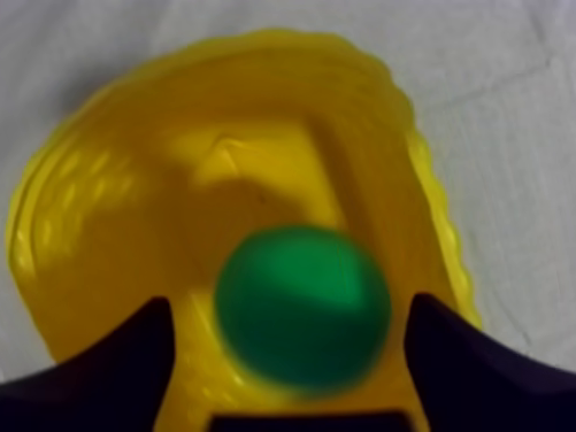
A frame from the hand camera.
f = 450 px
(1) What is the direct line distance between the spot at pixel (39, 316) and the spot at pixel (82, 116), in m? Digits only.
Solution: 0.104
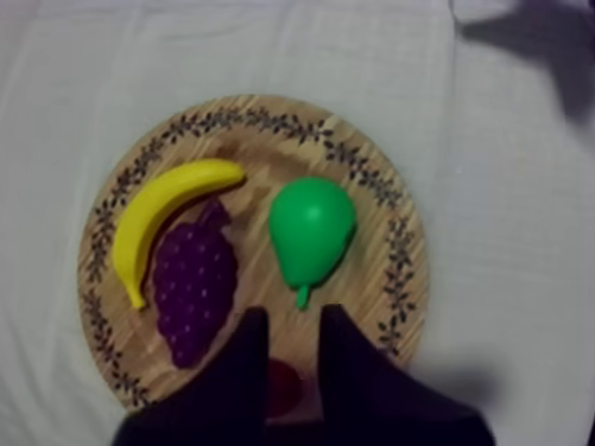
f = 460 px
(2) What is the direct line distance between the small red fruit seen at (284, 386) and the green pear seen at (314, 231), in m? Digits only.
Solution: 0.120
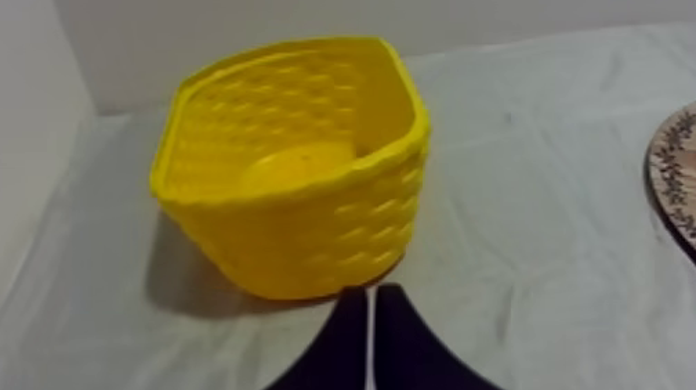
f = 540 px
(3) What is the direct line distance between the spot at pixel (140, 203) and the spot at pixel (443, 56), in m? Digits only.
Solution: 0.421
